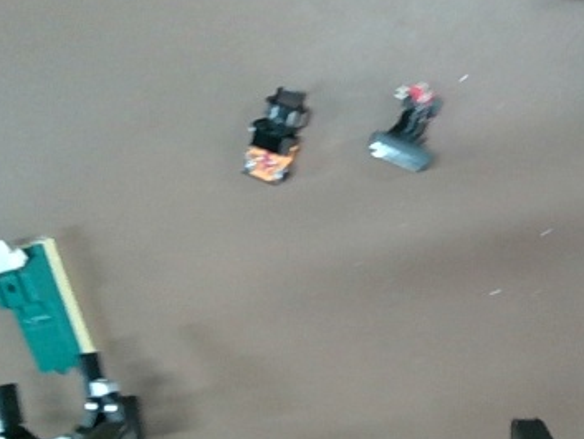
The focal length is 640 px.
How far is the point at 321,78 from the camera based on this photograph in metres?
0.532

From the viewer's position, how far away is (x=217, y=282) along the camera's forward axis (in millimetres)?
598

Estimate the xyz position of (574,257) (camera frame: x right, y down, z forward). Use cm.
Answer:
(23.7, 3.2, 51.5)

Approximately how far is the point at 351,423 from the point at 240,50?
0.352 meters

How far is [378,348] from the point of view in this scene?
577 millimetres

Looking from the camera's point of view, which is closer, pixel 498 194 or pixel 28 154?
pixel 498 194

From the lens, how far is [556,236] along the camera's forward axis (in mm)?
514

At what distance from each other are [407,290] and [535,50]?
227 millimetres

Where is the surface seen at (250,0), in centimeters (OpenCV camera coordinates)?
(-3.3, -18.0, 53.2)

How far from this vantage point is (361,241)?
55.7 cm

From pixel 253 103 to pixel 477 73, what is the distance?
188 mm

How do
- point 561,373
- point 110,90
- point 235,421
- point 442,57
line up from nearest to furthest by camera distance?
point 442,57 → point 561,373 → point 110,90 → point 235,421

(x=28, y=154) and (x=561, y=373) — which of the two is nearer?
(x=561, y=373)

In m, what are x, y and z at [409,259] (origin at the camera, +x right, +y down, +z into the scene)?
(0.102, 0.035, 0.550)

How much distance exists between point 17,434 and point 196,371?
157mm

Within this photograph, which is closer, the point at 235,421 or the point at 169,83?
the point at 169,83

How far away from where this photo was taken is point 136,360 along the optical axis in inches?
25.12

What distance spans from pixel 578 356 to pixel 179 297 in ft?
1.191

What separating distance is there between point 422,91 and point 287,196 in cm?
14.9

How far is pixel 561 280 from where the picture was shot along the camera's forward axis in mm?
522

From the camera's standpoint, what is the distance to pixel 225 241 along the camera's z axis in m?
0.587

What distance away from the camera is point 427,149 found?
0.524 metres

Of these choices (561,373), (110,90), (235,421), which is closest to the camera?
(561,373)
